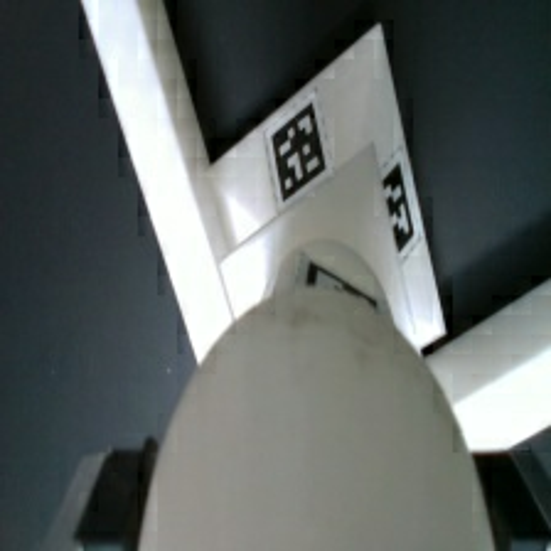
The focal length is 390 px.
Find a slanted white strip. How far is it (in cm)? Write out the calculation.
Pixel: (134, 38)
Opposite edges: (141, 180), (202, 161)
Size in the image = sqrt((202 - 141)**2 + (180 - 161)**2) = 64 px
Physical size ~ 2.7 cm
Depth = focal length * physical size / size in the image = 390 * 2.7 / 64 = 16.5 cm
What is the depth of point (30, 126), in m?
0.198
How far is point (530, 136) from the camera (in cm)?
17.3
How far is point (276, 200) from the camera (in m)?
0.170
